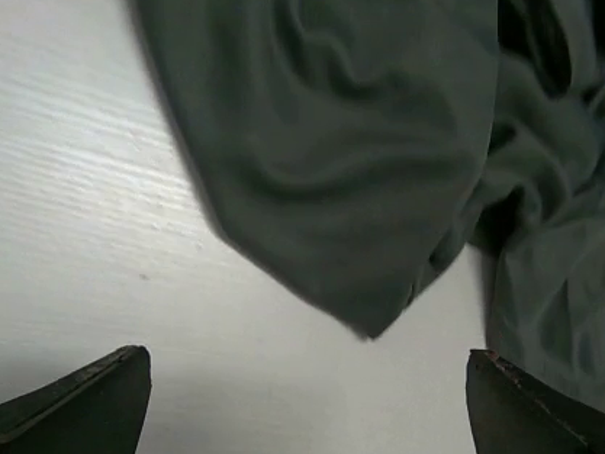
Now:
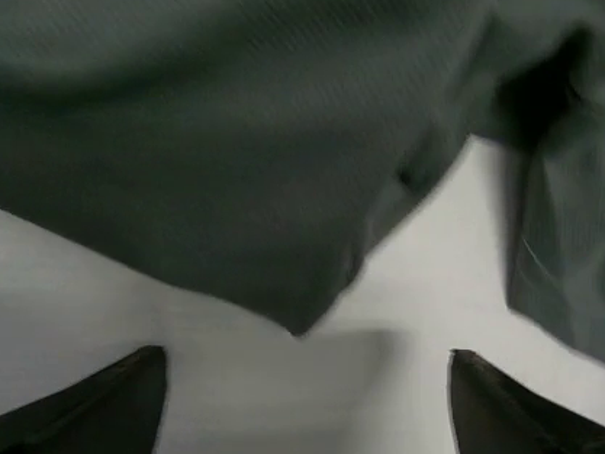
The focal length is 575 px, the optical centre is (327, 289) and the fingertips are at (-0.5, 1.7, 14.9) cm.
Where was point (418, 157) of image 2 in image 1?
[441, 247]
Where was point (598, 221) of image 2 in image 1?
[536, 291]
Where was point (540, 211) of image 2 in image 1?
[503, 286]
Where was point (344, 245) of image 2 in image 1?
[408, 283]
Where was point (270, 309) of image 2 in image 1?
[359, 321]
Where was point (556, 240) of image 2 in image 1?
[513, 303]
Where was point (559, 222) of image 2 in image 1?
[514, 292]
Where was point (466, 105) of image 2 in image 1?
[466, 220]
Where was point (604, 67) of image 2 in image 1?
[531, 206]
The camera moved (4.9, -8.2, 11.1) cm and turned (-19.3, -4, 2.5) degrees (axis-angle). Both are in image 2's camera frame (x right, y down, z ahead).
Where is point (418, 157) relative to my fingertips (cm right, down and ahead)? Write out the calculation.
Same point in image 1: (441, 247)
Lens distortion: small
Corrected for the turn = (441, 247) rotated by (19.3, 4, -2.5) degrees = (489, 30)
Disparity in y = 30 - 157 = -127 px
Pixels from centre = 30 - 289 = -259 px
Depth = (focal length * move down - pixels from centre * move ahead) / disparity = (575 * (-8.2) - (-259) * 11.1) / (-127) = (-4715 - (-2874.9)) / (-127) = -1840.1 / (-127) = 14.5 cm
Right of the camera = (x - centre x) * depth / focal length = (418 - 327) * 14.5 / 575 = 2.3 cm
Down from the camera = (y - centre y) * depth / focal length = (157 - 289) * 14.5 / 575 = -3.3 cm
Offset = (right, down, depth) - fingertips = (2.3, -3.3, 14.5) - (-0.5, 1.7, 14.9) = (2.8, -5.0, -0.4) cm
Between the fingers? no
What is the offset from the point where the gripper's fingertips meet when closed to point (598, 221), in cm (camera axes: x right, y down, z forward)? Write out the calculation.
Same point in image 1: (536, 291)
Lens distortion: small
Corrected for the turn = (536, 291) rotated by (19.3, 4, -2.5) degrees = (593, 76)
Disparity in y = 76 - 221 = -145 px
Pixels from centre = 76 - 289 = -213 px
Depth = (focal length * move down - pixels from centre * move ahead) / disparity = (575 * (-8.2) - (-213) * 11.1) / (-145) = (-4715 - (-2364.3)) / (-145) = -2350.7 / (-145) = 16.2 cm
Right of the camera = (x - centre x) * depth / focal length = (598 - 327) * 16.2 / 575 = 7.6 cm
Down from the camera = (y - centre y) * depth / focal length = (221 - 289) * 16.2 / 575 = -1.9 cm
Offset = (right, down, depth) - fingertips = (7.6, -1.9, 16.2) - (-0.5, 1.7, 14.9) = (8.1, -3.6, 1.3) cm
Between the fingers? no
